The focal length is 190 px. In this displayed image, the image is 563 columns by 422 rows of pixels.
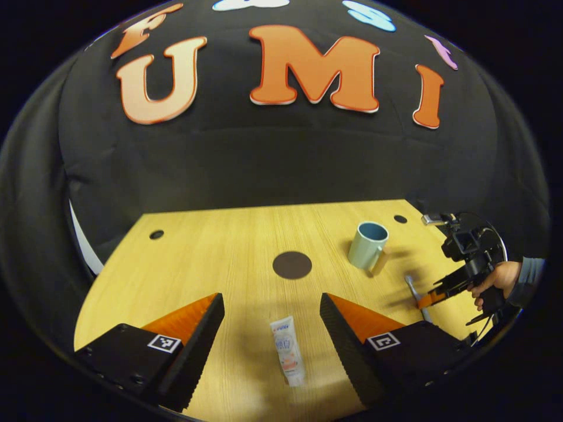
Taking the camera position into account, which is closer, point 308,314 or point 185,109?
point 308,314

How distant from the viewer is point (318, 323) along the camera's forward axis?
28.7cm

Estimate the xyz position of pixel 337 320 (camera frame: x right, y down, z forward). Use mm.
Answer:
(38, 81, 100)

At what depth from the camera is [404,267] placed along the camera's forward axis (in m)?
0.386

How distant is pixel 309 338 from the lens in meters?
0.257

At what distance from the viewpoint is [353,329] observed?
3.30 inches

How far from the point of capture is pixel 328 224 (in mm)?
555

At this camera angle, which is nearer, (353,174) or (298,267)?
(298,267)

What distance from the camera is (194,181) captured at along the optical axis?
0.526 metres

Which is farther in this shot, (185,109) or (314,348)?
(185,109)

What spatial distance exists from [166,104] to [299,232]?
0.566 metres

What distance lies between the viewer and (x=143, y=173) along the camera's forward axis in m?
0.479

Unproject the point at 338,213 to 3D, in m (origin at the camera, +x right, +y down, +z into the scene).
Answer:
(0.192, 0.007, 0.607)

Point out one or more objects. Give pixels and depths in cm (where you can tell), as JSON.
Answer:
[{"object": "white toothpaste tube", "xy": [287, 358]}, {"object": "cup", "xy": [368, 245], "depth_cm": 36.9}, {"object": "toothbrush", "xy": [417, 296], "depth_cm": 29.5}, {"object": "round dark coaster", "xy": [292, 265], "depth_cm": 42.1}, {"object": "wooden desk", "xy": [212, 258], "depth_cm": 43.0}]

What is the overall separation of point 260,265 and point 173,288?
0.212 metres

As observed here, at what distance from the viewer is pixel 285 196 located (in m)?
0.600

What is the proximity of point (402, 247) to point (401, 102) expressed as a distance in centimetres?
49.2

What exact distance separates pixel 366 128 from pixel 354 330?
577mm
